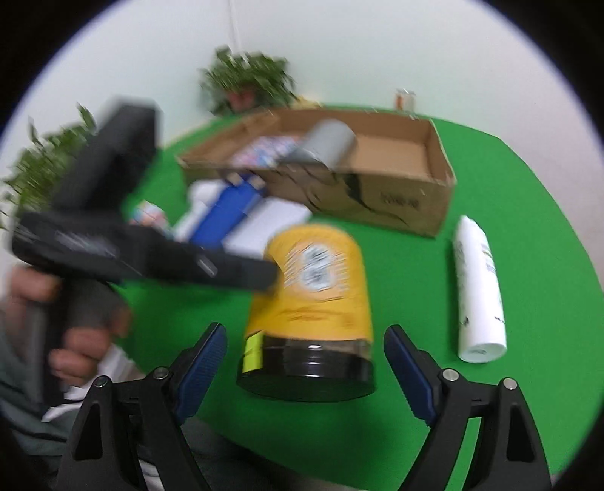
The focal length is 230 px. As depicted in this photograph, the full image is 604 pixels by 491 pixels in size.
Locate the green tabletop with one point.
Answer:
(510,181)

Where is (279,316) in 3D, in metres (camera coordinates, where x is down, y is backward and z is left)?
(0.027, -0.106, 0.011)

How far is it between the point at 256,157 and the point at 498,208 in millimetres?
457

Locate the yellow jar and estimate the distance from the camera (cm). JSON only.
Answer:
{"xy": [313, 298], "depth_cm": 11.0}

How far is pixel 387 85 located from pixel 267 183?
0.94 m

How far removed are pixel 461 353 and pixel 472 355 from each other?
11 millimetres

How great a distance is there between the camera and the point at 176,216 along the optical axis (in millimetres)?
356

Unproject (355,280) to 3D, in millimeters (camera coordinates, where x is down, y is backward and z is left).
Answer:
(13, -129, -29)

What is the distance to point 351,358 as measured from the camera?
0.10 metres

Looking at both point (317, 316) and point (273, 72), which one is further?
point (273, 72)

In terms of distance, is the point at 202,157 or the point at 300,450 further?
the point at 202,157

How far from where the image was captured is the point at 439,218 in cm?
22.9

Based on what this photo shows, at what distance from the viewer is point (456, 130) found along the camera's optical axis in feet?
2.15

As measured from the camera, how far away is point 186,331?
0.669 feet

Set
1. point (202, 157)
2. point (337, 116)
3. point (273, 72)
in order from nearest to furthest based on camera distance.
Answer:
point (202, 157), point (337, 116), point (273, 72)

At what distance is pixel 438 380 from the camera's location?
0.207 feet

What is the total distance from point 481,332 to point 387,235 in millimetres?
165

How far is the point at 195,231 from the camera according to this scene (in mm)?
250

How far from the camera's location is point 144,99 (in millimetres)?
575
